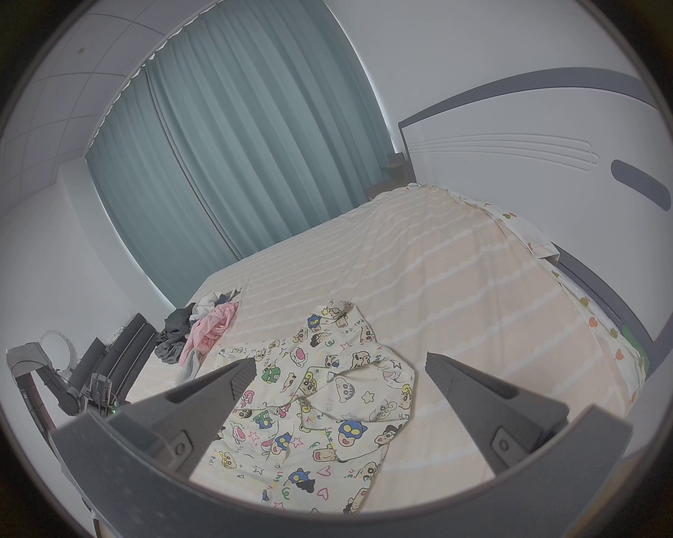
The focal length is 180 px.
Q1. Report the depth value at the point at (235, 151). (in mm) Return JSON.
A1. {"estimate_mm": 1221}

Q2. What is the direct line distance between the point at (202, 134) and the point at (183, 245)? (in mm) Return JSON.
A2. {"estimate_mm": 1154}

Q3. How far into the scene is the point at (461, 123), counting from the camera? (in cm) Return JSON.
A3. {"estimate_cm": 47.2}

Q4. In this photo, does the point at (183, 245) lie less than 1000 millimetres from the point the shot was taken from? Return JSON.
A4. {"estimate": false}

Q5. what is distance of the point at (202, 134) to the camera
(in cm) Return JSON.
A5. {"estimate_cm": 109.4}

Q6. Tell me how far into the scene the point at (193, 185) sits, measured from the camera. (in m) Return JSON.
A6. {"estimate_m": 1.324}

